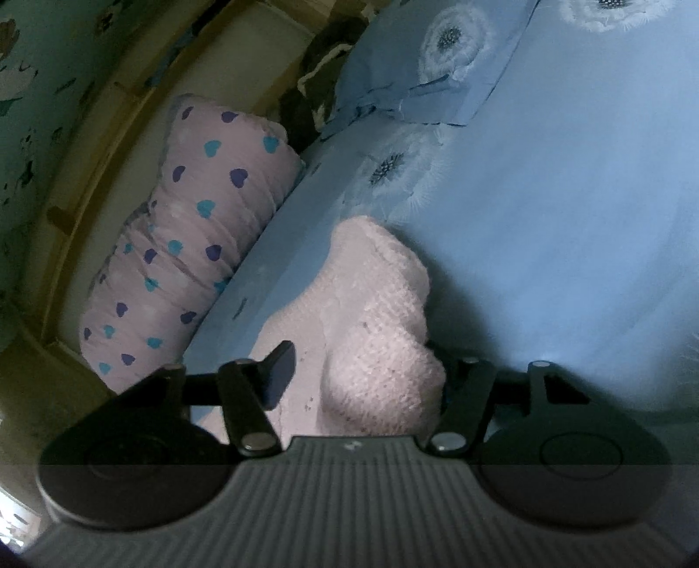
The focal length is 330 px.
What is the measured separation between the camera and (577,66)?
15.7 cm

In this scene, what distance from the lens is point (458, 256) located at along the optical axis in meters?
0.173

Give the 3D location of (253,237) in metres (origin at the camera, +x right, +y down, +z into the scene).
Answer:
(-0.245, -0.080, 0.757)

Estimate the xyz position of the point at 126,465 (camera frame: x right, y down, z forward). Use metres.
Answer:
(-0.042, 0.036, 0.040)

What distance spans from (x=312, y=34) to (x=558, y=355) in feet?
4.734

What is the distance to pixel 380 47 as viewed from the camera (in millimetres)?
505

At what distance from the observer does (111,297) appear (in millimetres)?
688

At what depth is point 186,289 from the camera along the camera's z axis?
2.314 ft

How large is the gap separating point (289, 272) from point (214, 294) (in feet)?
1.534

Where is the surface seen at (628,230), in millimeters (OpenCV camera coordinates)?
(108, -16, 94)

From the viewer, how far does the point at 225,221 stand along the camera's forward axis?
27.18 inches

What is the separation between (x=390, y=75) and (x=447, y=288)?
1.378ft

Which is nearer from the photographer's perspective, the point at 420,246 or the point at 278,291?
the point at 420,246

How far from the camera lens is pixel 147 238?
0.690 metres

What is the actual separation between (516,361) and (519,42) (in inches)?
12.17

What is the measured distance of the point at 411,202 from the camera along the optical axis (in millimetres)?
248

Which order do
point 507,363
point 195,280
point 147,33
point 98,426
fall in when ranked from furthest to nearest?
point 147,33, point 195,280, point 507,363, point 98,426

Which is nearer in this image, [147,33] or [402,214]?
[402,214]

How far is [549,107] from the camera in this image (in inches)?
6.55

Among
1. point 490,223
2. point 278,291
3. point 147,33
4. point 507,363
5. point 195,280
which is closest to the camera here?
point 507,363

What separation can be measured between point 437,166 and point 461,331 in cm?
15.5

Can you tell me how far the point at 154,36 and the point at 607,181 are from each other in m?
1.491

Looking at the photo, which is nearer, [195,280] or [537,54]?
[537,54]
